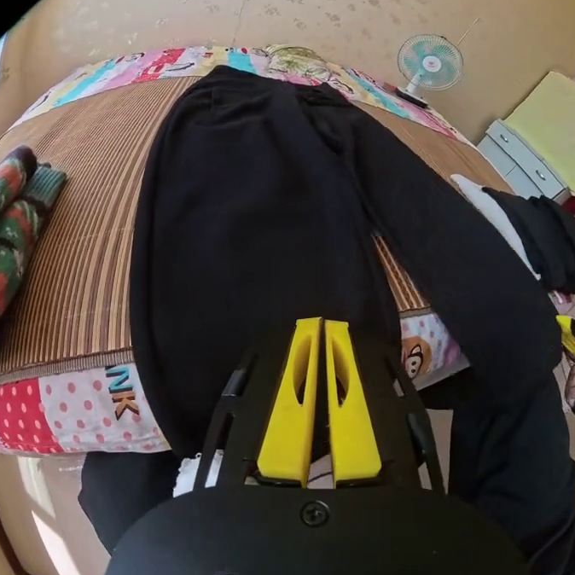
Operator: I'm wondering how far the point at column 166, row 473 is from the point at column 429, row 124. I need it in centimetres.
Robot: The distance is about 148.6 cm.
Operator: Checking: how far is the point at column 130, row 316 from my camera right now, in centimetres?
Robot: Roughly 19.6 cm.
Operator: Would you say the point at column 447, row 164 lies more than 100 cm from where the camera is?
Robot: No.
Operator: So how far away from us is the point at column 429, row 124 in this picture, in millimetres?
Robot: Depth: 926 mm.
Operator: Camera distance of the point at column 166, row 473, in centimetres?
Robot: That's 18.1 cm.
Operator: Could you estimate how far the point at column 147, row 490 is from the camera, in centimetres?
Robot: It's roughly 16.2 cm from the lens.
